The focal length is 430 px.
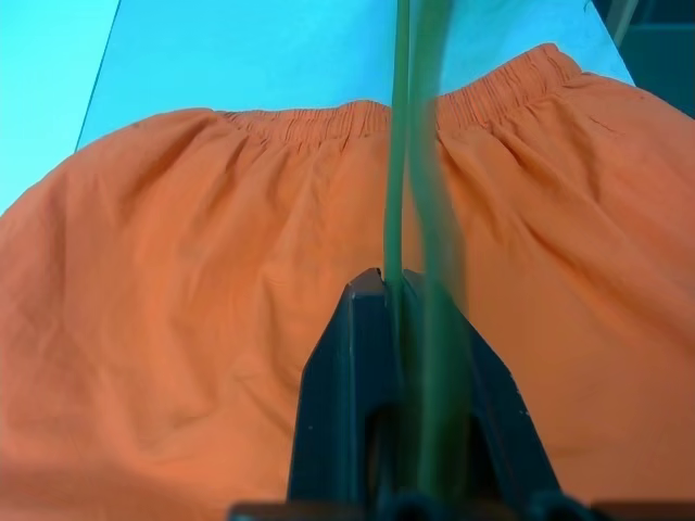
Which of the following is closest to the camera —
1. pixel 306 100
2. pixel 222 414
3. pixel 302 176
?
pixel 222 414

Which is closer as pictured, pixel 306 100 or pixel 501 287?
pixel 501 287

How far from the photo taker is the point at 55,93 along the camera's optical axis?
0.363 metres

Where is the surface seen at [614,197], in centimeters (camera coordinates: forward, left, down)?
(19.2, -12.4, -3.0)

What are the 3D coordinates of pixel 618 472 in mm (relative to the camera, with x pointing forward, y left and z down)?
(155, -102, 79)

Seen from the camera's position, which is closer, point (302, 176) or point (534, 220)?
point (534, 220)

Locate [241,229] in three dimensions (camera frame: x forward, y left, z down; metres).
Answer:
(0.222, 0.053, -0.017)

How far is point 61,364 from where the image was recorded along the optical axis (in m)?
0.201

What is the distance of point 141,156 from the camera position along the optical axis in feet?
0.786

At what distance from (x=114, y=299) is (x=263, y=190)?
0.310 ft

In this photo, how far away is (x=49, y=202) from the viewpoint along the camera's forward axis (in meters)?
0.228

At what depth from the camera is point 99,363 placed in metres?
0.200

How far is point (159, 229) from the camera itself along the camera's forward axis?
0.752 ft

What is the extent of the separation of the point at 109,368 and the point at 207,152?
0.418ft

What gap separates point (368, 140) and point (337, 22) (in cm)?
14.9

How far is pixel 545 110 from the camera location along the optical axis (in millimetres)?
221

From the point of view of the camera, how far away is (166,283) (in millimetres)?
214

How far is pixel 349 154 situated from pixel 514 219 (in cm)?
9.2

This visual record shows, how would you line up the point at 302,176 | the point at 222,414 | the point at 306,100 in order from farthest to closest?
the point at 306,100 → the point at 302,176 → the point at 222,414

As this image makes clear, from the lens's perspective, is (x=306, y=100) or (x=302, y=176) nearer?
(x=302, y=176)

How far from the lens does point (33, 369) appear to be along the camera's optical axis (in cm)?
20.1

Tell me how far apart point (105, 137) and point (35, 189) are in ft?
0.155

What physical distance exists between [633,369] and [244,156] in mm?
217
